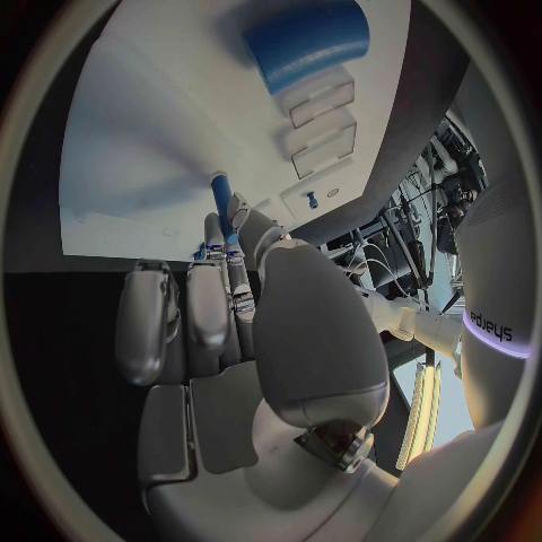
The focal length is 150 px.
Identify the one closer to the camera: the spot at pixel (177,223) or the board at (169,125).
Should be the board at (169,125).

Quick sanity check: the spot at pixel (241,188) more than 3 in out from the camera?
yep

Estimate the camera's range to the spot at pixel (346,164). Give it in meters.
The depth is 0.173 m.

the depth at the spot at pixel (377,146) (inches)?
Estimated at 6.0 in.

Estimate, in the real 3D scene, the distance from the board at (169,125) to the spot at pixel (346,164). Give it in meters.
Somewhere around 0.206 m.

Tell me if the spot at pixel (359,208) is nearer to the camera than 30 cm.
nope

